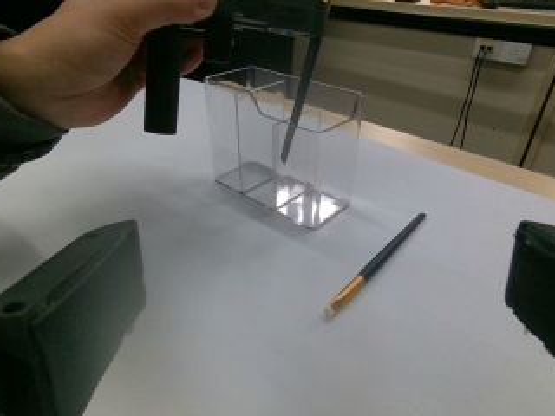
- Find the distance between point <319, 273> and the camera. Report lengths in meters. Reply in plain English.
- Seen from the camera, point <319, 273> lies at a depth of 0.27 m.
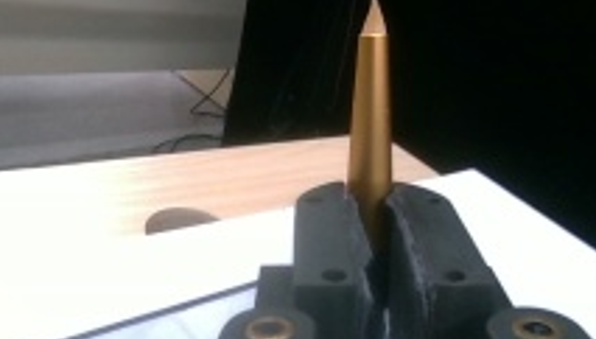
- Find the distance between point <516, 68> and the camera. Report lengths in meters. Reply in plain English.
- Seen from the camera, point <516, 68> lies at a depth of 1.12 m.
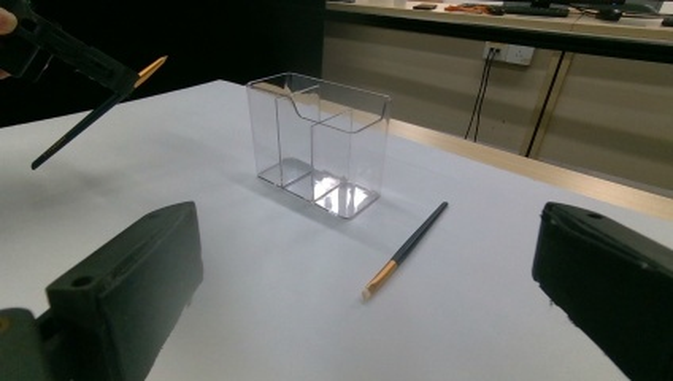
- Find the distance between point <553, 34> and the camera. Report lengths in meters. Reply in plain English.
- Seen from the camera, point <553, 34> lies at a depth of 0.92 m.
